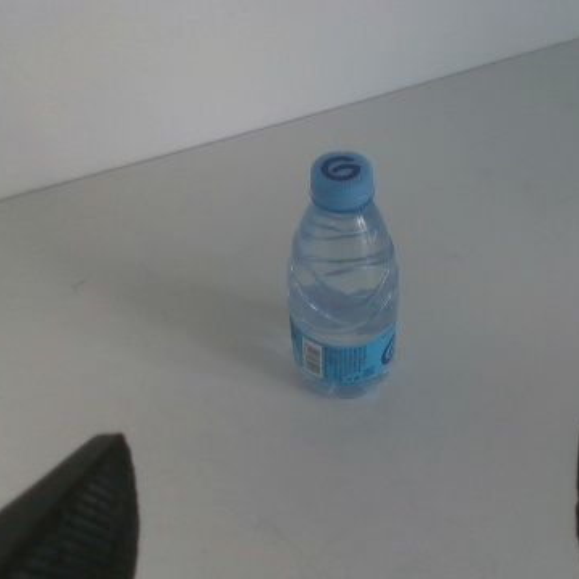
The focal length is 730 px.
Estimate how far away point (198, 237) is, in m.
0.569
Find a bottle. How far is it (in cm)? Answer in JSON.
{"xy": [343, 267], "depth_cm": 38.3}
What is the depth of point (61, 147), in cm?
58.8
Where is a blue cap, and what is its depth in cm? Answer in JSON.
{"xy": [343, 169], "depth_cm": 35.8}
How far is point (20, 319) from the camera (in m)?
0.513
